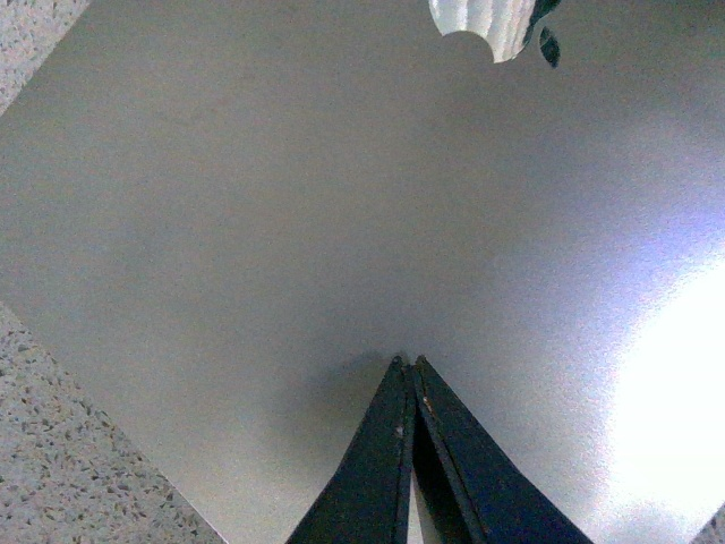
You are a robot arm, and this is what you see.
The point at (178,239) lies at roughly 12.2 cm from the camera.
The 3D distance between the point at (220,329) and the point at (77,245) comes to 5.2 cm.
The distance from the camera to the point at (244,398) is 11.1 cm.
